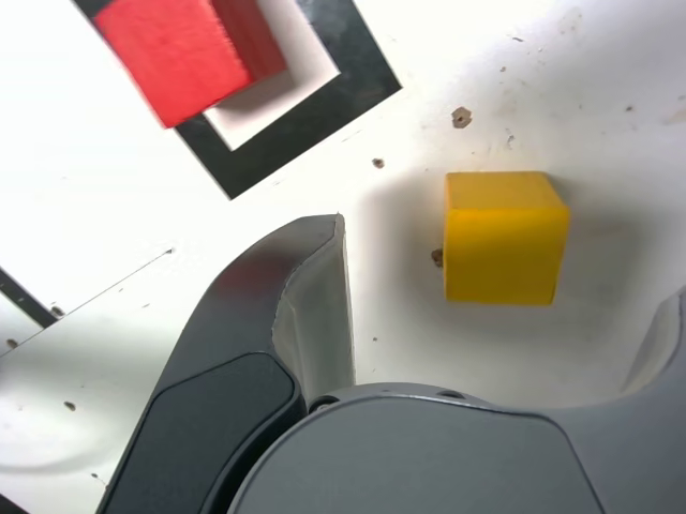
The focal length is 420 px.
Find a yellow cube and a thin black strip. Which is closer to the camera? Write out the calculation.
Yellow cube: at (506, 218), depth ≈ 13.6 cm
Thin black strip: at (15, 293), depth ≈ 27.5 cm
Depths: 13.6 < 27.5
Answer: yellow cube
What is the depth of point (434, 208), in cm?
19.0
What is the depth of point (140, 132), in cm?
19.8
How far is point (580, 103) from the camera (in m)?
0.157
